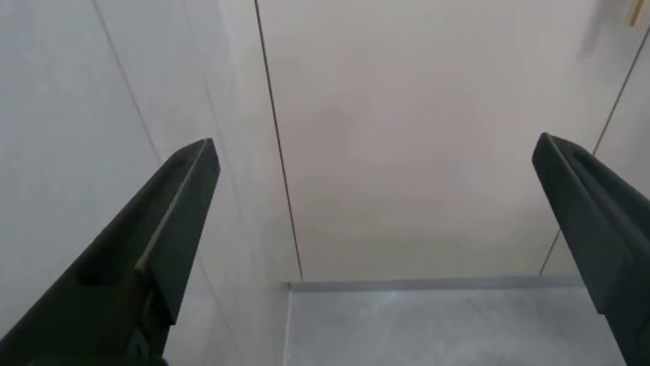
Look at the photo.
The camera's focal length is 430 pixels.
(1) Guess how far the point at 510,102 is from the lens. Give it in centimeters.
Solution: 48.4 cm
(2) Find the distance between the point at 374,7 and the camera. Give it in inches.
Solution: 16.3 in
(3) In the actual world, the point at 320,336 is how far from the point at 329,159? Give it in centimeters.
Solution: 37.3 cm
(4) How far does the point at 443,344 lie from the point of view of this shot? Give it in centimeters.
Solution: 74.9 cm
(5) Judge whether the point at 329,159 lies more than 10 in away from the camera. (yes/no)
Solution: yes
